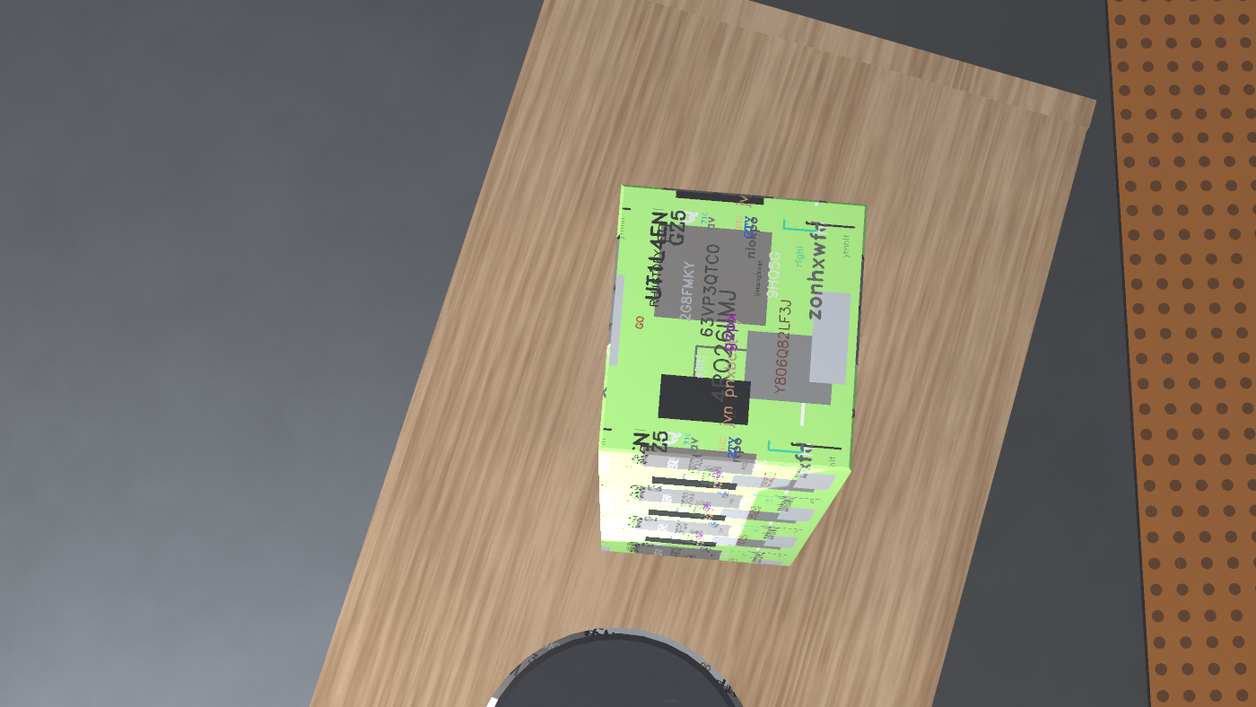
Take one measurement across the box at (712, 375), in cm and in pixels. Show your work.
Real size ≈ 6.6 cm
Edge pixels: (606, 367), (856, 387)
Size in the image = √((856 - 606)² + (387 - 367)²) = 251 px
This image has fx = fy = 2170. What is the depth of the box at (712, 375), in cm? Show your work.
Distance = focal length × real size / size in the image = 2170 × 6.6 / 251 = 57.1 cm
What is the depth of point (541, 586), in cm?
75.4
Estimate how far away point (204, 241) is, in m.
1.116
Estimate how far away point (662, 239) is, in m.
0.575
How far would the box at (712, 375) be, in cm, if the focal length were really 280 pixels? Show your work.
Distance = focal length × real size / size in the image = 280 × 6.6 / 251 = 7.4 cm
